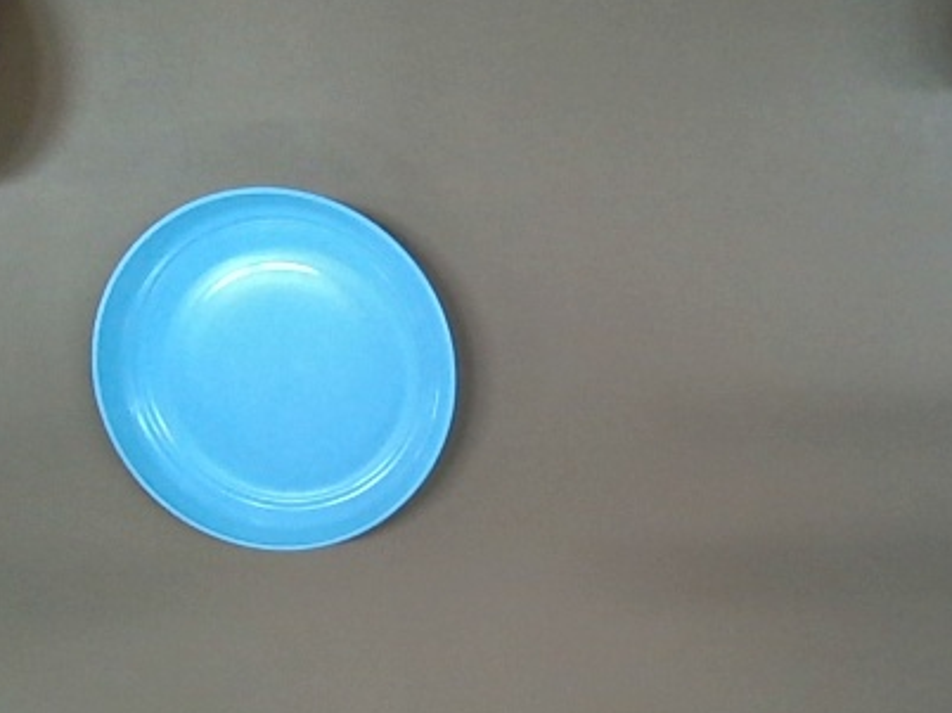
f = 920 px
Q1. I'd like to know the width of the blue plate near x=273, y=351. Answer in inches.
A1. I'd say 7.7 in.

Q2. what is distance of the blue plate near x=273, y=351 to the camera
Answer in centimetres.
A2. Depth: 50.6 cm.

